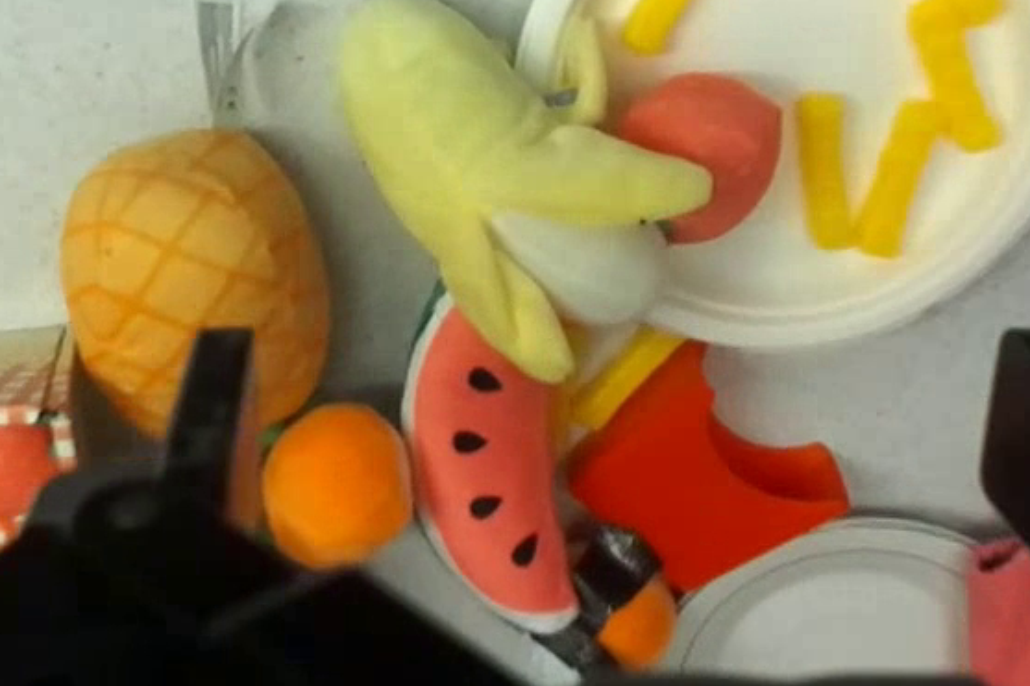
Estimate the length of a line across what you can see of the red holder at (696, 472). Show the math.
Actual span: about 7.5 cm
Edges: (624, 405), (781, 545)
Apparent span = sqrt((781 - 624)^2 + (545 - 405)^2) = 210 px
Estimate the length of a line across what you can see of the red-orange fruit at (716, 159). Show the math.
Actual span: about 4.6 cm
Edges: (675, 77), (746, 218)
Apparent span = sqrt((746 - 675)^2 + (218 - 77)^2) = 158 px
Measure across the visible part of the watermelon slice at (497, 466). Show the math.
Actual span: about 4.8 cm
Edges: (413, 477), (556, 459)
Apparent span = sqrt((556 - 413)^2 + (477 - 459)^2) = 144 px
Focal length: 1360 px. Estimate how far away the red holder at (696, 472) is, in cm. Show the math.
Distance from the camera = focal length * actual span / apparent span = 1360 * 7.5 / 210 = 48.6 cm
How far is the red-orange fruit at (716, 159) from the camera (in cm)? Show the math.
Distance from the camera = focal length * actual span / apparent span = 1360 * 4.6 / 158 = 39.6 cm
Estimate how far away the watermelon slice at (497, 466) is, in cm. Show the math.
Distance from the camera = focal length * actual span / apparent span = 1360 * 4.8 / 144 = 45.3 cm
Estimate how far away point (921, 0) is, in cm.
42.0
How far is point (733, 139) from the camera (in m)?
0.392
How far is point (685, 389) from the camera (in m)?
0.449
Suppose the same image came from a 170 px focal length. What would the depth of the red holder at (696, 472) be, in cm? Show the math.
Distance from the camera = focal length * actual span / apparent span = 170 * 7.5 / 210 = 6.1 cm
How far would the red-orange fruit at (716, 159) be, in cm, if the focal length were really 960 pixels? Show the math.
Distance from the camera = focal length * actual span / apparent span = 960 * 4.6 / 158 = 27.9 cm
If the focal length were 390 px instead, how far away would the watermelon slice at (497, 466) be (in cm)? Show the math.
Distance from the camera = focal length * actual span / apparent span = 390 * 4.8 / 144 = 13.0 cm
